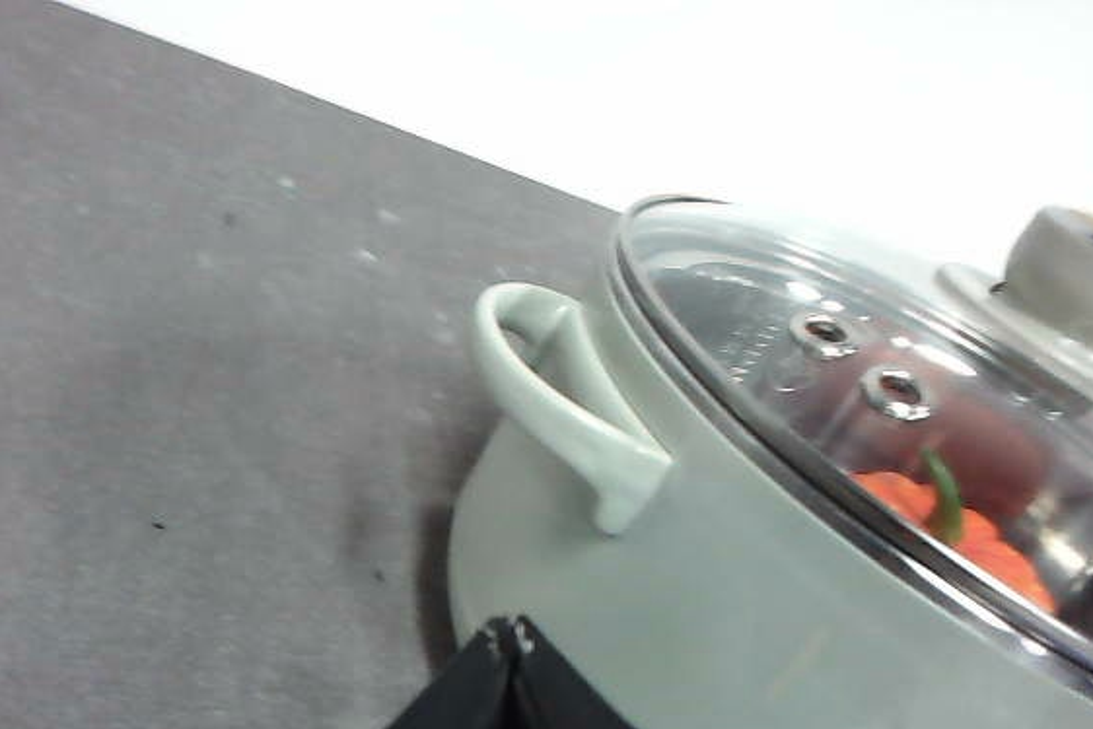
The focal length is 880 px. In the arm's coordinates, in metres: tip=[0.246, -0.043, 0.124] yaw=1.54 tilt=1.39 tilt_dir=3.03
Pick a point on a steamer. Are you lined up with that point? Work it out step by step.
Steamer: at (747, 624)
Going straight down, the gripper lands: below the picture
Gap right in the picture ≈ 0.060 m
Gap up in the picture ≈ 0.043 m
Picture right, in the arm's axes = (cos(yaw), sin(yaw)) = (cos(1.54), sin(1.54)) = (0.031, 1.000)
Picture up, in the arm's axes = (-sin(yaw), cos(yaw)) = (-1.000, 0.031)
Move = gap right * picture right + gap up * picture up = 0.060 * (0.031, 1.000) + 0.043 * (-1.000, 0.031) = (-0.041, 0.061) m
Goal = tip + move = (0.246, -0.043) + (-0.041, 0.061) = (0.205, 0.018) m
Length of the move = sqrt((-0.041)^2 + 0.061^2) = 0.073 m
Lined up (within 0.02 m)? 0.073 >= 0.02, so no
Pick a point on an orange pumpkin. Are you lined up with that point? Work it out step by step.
Orange pumpkin: at (973, 537)
Going straight down, the gripper lands: below the picture
Gap right in the picture ≈ 0.161 m
Gap up in the picture ≈ 0.125 m
Picture right, in the arm's axes = (cos(yaw), sin(yaw)) = (cos(1.54), sin(1.54)) = (0.031, 1.000)
Picture up, in the arm's axes = (-sin(yaw), cos(yaw)) = (-1.000, 0.031)
Move = gap right * picture right + gap up * picture up = 0.161 * (0.031, 1.000) + 0.125 * (-1.000, 0.031) = (-0.120, 0.165) m
Goal = tip + move = (0.246, -0.043) + (-0.120, 0.165) = (0.126, 0.122) m
Length of the move = sqrt((-0.120)^2 + 0.165^2) = 0.204 m
Lined up (within 0.02 m)? 0.204 >= 0.02, so no
